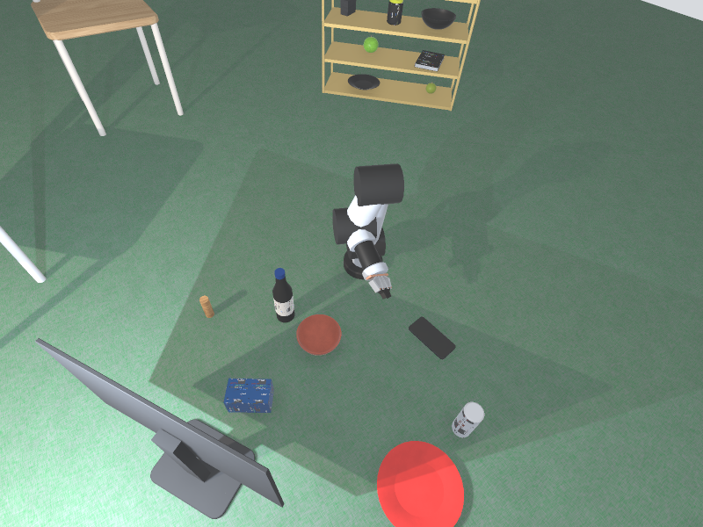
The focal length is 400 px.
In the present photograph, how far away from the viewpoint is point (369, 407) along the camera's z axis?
44.99 inches

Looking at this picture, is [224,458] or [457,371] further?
[457,371]

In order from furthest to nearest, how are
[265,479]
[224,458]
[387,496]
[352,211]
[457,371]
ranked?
[457,371] → [352,211] → [387,496] → [224,458] → [265,479]

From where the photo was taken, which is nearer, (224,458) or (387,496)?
(224,458)

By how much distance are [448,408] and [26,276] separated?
4.824 ft

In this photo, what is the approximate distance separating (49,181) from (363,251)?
1455 millimetres

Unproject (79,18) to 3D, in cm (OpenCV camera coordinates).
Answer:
(-114.0, -102.6, 166.5)

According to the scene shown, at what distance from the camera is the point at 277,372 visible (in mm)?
1195

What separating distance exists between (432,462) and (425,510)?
0.373 ft

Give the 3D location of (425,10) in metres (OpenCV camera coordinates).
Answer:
(0.385, -1.310, 2.060)

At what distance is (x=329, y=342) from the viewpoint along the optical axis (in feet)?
4.141

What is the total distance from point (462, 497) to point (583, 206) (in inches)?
53.63

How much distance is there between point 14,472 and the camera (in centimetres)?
99.2

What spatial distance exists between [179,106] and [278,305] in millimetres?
1394

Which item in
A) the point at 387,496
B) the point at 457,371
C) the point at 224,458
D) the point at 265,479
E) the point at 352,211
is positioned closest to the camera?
the point at 265,479

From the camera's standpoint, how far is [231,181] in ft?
5.746

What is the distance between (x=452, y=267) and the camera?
58.94 inches

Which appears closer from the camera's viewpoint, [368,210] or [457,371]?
[368,210]

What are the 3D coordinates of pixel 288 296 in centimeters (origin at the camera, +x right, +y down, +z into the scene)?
(-19.1, 10.0, 120.8)

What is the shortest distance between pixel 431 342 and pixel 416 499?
1.480ft

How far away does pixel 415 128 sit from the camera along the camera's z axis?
6.897ft

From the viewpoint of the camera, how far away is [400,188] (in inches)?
42.22

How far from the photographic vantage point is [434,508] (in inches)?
38.81
